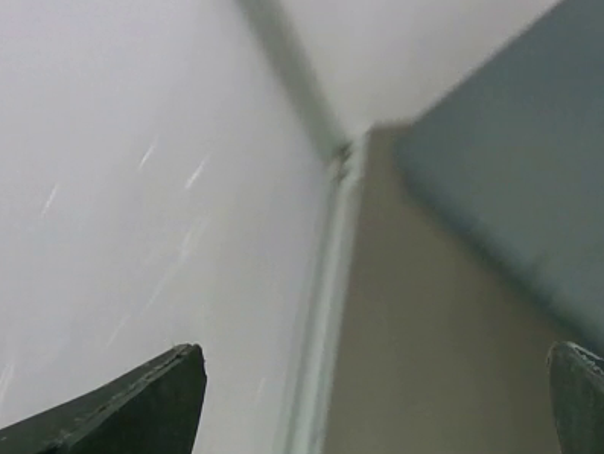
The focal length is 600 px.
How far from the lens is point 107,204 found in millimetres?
431

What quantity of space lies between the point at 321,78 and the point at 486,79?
16.34 inches

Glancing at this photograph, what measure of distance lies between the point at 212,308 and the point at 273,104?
0.251m

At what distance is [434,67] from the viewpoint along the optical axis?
2.157 ft

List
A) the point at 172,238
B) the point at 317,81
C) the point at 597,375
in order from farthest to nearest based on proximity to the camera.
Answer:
1. the point at 317,81
2. the point at 172,238
3. the point at 597,375

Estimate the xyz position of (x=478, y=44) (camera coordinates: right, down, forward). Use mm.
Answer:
(185, -190, 622)

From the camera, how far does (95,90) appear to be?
0.432 meters

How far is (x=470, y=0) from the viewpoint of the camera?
1.912 ft

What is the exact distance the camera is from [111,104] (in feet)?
1.464

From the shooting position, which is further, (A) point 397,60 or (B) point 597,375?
(A) point 397,60

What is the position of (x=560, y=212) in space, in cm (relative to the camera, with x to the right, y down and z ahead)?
(11.3, -0.7, 25.0)

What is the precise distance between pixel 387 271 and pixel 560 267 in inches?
15.99

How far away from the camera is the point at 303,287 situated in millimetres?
659

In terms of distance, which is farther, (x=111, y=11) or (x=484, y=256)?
(x=111, y=11)

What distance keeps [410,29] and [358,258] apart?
247 mm

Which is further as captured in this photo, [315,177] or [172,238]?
[315,177]

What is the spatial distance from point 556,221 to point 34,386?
0.304 m

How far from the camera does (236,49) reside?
2.012 feet

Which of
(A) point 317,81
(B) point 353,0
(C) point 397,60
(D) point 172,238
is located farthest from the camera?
(A) point 317,81

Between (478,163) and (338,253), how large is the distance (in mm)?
411

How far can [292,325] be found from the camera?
63.1 cm

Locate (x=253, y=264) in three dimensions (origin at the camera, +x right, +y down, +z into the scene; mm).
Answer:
(-47, 38, 600)

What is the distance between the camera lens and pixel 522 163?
0.885ft
